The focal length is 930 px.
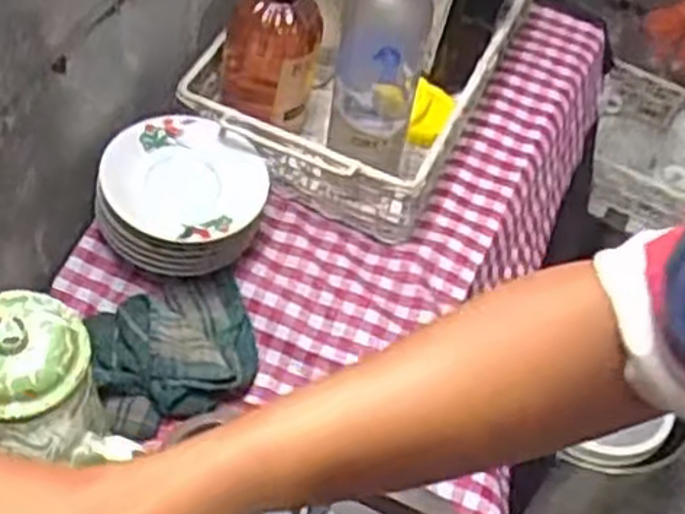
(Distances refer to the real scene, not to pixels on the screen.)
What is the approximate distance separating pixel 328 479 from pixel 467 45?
786 mm

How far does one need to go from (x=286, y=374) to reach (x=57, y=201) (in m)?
0.256

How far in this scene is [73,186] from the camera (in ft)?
2.749

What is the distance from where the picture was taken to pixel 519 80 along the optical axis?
110.7 cm

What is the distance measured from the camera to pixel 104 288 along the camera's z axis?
0.850 m

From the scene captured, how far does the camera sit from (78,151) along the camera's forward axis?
82.0cm

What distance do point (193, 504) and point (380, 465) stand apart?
80 mm

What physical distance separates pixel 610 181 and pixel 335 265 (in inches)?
30.16

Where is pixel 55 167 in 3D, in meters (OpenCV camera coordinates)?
(-0.247, -0.077, 0.787)

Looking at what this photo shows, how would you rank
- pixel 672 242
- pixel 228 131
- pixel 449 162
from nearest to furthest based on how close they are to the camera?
pixel 672 242 < pixel 228 131 < pixel 449 162

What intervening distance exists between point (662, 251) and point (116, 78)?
58.1 cm

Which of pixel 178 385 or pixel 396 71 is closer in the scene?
pixel 178 385

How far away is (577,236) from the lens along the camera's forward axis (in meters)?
1.558

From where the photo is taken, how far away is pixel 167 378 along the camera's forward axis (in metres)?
0.782

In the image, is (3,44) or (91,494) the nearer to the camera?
(91,494)

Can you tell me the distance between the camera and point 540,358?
38.6 centimetres

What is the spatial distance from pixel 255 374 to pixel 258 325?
0.166ft

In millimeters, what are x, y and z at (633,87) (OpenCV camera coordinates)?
(488, -285, 1653)

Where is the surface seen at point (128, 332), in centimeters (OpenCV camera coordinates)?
(-18.9, 6.6, 80.2)

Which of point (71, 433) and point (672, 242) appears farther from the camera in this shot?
point (71, 433)

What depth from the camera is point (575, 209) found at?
1507 millimetres

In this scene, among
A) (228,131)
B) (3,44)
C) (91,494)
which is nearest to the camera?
(91,494)

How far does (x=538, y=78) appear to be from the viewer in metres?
1.128
